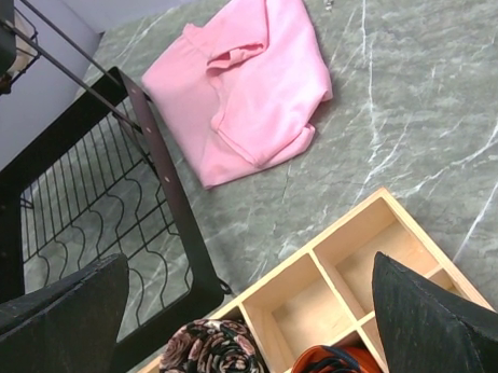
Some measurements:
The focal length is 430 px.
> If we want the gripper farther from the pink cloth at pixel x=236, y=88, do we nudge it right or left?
right
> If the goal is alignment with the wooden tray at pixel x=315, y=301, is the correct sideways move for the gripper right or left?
right
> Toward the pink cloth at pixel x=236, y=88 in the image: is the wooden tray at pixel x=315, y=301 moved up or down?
up
